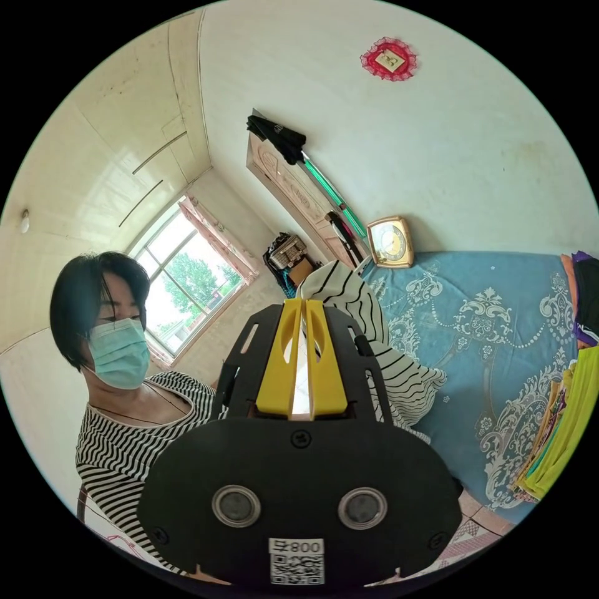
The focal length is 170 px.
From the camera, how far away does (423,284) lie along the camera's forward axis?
3.106 ft

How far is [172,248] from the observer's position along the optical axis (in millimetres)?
3169

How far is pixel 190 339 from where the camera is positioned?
11.170 feet

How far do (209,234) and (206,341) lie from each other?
2234 mm

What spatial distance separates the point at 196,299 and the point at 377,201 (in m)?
3.76

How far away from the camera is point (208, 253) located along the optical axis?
132.99 inches

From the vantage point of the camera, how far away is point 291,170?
4.726 feet

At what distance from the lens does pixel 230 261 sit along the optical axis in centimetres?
320.1

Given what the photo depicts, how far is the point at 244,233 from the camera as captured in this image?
3.31 m

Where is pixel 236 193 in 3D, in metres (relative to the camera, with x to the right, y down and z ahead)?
(-1.343, -2.326, 3.128)

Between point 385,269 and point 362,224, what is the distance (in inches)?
19.79

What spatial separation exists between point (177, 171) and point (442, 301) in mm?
4057

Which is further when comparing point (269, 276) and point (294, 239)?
point (269, 276)

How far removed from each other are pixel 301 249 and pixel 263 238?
112.4 cm

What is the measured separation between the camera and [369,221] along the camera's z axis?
139.6cm

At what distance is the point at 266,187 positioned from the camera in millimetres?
2221

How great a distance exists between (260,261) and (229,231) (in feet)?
2.94

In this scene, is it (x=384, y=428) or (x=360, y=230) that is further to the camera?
(x=360, y=230)

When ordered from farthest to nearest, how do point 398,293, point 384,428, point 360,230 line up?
point 360,230 → point 398,293 → point 384,428

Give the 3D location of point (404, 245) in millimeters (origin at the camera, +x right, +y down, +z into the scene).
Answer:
(783, -437, 1133)

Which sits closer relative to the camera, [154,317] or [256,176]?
[256,176]

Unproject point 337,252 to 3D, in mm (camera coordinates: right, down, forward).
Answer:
(546, -735, 2394)

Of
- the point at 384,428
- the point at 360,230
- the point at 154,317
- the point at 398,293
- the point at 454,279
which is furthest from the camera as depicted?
the point at 154,317
